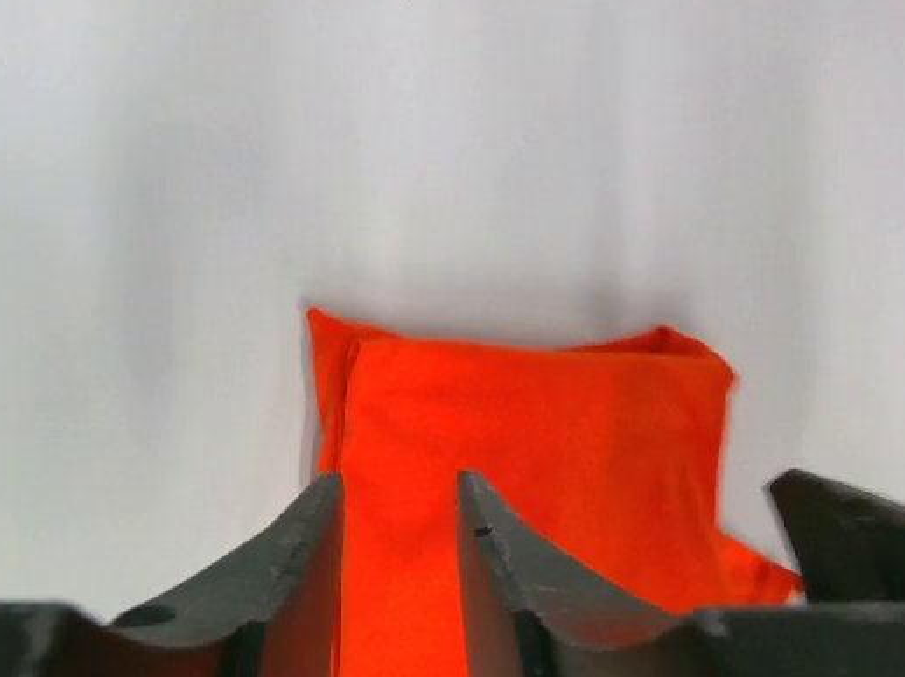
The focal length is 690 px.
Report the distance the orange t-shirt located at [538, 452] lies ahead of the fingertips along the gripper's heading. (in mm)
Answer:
About 88 millimeters
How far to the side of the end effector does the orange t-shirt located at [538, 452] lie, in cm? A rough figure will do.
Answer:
Right: 6 centimeters
